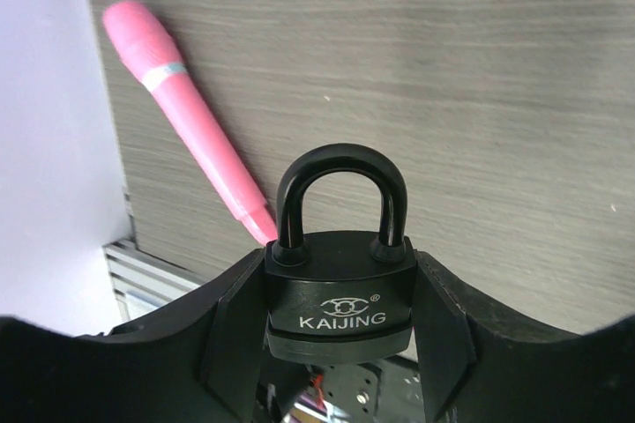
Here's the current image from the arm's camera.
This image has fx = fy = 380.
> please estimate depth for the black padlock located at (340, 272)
12.4 cm
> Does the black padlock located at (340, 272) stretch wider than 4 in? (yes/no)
No
